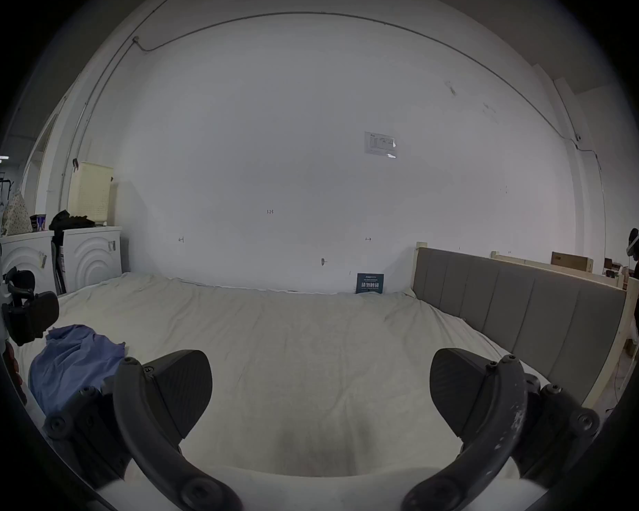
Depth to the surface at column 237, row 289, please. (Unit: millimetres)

About 1061 millimetres from the camera.

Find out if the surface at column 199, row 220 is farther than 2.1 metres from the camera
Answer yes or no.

No.

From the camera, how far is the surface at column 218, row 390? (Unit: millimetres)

About 326 millimetres.

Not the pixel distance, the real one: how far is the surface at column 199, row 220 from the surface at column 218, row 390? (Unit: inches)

43.8 inches

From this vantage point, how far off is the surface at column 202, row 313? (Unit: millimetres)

Its depth is about 671 millimetres.

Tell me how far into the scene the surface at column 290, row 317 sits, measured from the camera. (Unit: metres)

It's about 0.745 metres away.

